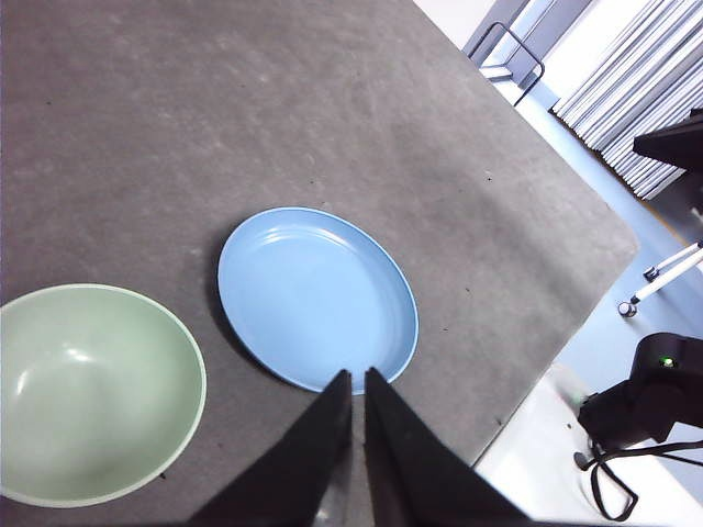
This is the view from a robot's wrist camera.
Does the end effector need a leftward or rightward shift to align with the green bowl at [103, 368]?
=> left
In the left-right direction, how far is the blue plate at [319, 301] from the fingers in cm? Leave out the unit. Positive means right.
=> -4.0
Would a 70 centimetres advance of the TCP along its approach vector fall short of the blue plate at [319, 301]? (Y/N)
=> N
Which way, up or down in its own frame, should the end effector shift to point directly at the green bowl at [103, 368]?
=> down
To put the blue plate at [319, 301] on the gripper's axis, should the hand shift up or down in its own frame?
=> down
